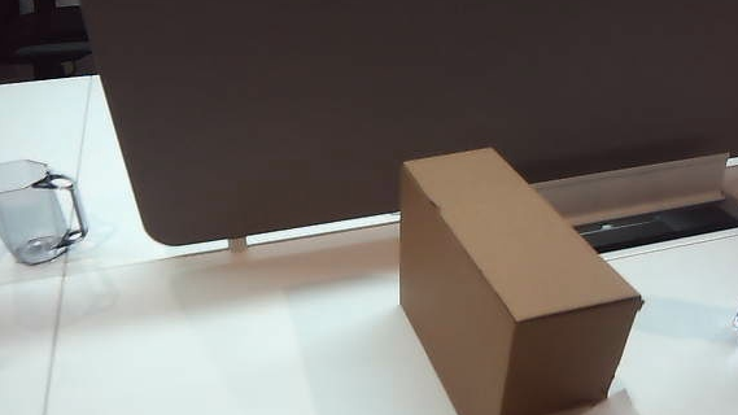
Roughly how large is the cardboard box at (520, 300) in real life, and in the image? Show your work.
Real size ≈ 25.0 cm
Opposite edges: (445, 155), (575, 407)
Size in pixels = √((575 - 445)² + (407 - 155)²) = 284 px
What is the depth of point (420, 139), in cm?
69.7
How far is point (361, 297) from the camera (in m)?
0.665
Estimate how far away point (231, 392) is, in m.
0.555
